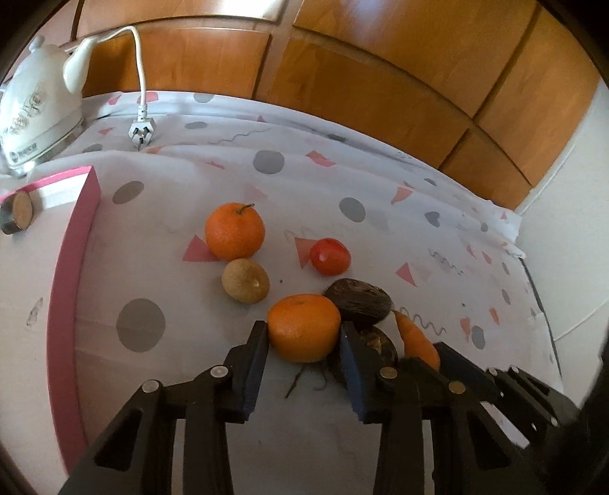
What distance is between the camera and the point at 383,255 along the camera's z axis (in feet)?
0.692

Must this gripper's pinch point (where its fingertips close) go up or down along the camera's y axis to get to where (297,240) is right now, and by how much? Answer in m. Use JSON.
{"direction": "up", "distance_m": 0.054}

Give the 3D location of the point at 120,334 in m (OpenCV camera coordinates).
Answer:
(-0.098, 0.037, 0.093)

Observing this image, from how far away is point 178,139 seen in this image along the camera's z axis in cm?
21.0

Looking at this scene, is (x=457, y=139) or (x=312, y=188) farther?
(x=457, y=139)

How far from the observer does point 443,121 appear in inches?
12.13

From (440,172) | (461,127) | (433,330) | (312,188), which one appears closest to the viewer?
(433,330)

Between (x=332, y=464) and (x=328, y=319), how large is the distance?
0.278ft

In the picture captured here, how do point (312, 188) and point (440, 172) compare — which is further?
point (440, 172)

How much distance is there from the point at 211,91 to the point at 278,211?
0.254m

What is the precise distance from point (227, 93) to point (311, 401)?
0.385m

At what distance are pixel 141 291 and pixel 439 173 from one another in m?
0.501

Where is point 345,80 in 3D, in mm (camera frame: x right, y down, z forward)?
(65, -276, 266)

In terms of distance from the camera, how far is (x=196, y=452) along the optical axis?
0.135 feet

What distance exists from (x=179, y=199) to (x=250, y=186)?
0.210 ft

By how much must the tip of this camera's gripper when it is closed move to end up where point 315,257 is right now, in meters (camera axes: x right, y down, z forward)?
(0.009, -0.040, 0.031)

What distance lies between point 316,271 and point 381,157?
276mm

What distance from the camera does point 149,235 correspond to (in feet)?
0.439

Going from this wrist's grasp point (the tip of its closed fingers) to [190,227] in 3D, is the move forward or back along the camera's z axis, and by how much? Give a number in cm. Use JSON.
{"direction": "forward", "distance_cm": 1.9}

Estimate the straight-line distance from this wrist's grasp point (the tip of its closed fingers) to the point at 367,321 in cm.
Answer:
3.9

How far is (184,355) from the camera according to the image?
104 millimetres

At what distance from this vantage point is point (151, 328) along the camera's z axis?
104 mm

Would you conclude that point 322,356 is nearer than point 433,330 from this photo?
Yes

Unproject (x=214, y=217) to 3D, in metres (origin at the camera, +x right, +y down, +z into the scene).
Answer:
(-0.053, -0.029, 0.131)

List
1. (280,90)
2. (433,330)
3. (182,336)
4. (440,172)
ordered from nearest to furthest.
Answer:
(182,336), (433,330), (280,90), (440,172)

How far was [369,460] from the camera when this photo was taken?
9.8 cm

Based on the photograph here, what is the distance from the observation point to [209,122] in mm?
247
